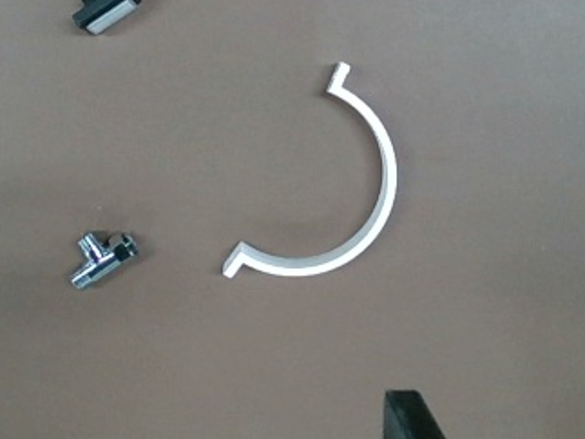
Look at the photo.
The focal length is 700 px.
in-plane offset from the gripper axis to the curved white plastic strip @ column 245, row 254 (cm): right 2.6 / down 6.3
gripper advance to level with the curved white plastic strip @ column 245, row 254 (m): 0.401
